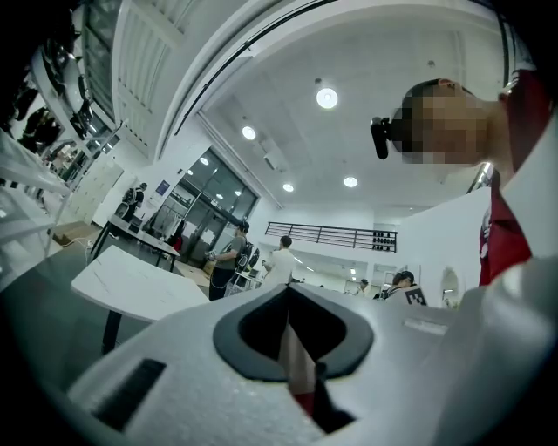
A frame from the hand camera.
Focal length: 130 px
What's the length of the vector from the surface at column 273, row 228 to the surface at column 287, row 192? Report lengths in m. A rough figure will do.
2.1
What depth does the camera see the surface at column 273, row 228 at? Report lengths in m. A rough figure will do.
7.0
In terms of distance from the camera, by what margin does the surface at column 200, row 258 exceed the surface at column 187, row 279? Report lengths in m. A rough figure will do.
3.8
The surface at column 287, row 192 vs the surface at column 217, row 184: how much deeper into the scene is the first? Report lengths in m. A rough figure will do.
1.8
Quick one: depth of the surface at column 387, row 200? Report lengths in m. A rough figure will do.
5.0
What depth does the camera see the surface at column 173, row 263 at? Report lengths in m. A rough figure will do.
1.6
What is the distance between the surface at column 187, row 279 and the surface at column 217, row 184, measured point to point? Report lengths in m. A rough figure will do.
5.2
